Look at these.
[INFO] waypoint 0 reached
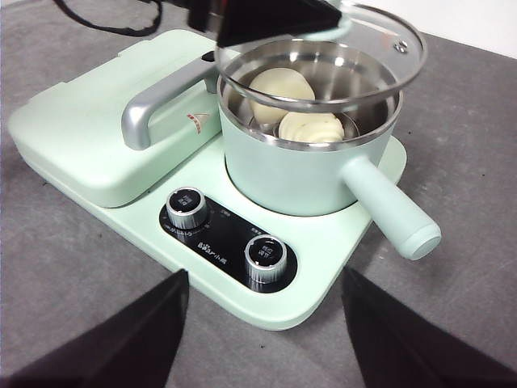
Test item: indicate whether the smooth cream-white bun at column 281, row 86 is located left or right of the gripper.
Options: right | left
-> right
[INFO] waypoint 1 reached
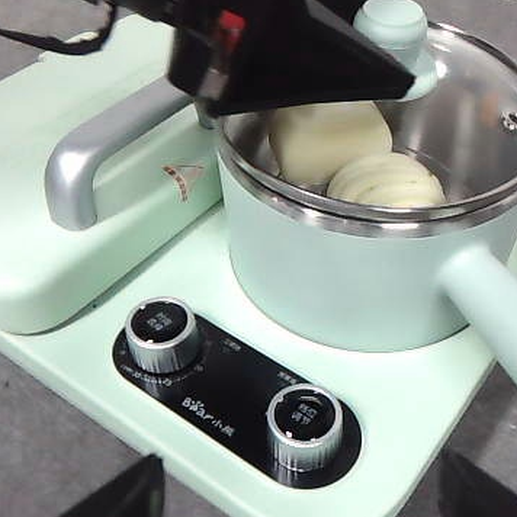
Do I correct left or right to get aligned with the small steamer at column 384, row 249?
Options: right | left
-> right
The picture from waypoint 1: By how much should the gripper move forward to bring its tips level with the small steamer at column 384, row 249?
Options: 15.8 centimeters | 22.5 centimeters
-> 15.8 centimeters
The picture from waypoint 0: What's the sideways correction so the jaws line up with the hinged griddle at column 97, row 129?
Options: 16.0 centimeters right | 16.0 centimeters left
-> 16.0 centimeters left
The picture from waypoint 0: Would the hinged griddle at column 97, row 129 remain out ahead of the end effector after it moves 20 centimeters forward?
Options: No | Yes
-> Yes
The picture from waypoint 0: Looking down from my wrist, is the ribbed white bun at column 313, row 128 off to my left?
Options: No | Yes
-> No
